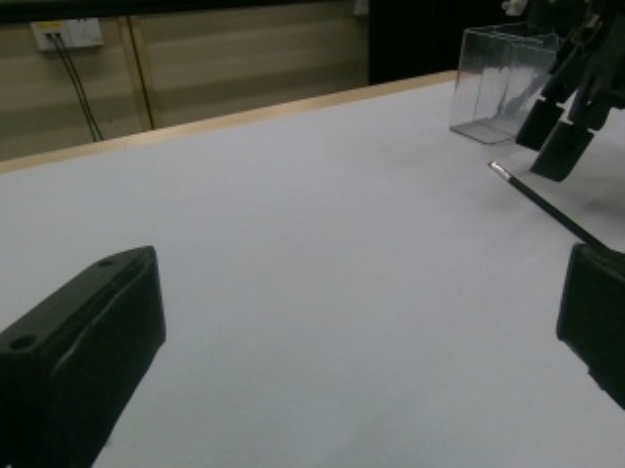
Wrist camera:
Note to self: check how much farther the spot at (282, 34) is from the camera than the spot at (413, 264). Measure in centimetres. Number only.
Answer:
135
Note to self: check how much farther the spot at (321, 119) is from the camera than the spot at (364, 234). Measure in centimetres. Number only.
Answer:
18
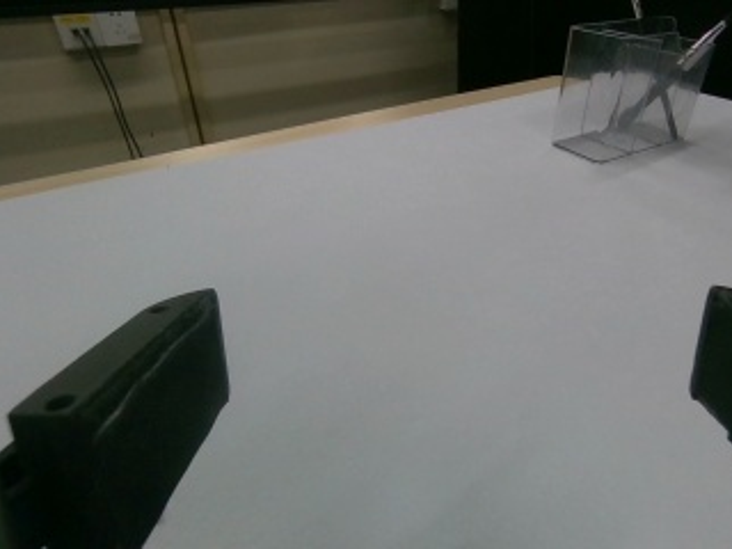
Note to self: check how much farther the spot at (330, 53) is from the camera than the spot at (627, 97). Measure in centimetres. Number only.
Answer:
123
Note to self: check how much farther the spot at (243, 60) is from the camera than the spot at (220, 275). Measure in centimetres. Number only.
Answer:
118
